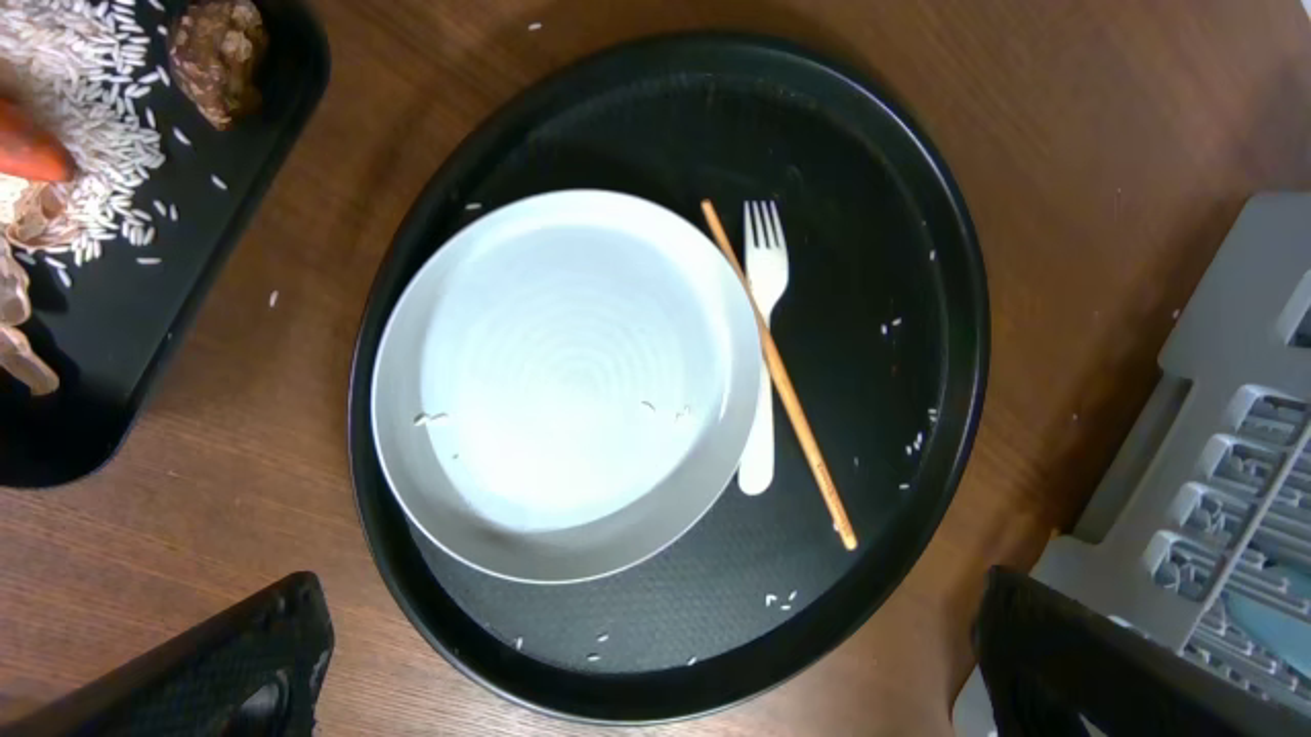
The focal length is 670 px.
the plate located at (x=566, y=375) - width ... 18.5 cm
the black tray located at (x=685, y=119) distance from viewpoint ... 31.7 cm
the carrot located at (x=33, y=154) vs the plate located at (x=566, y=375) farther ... The plate
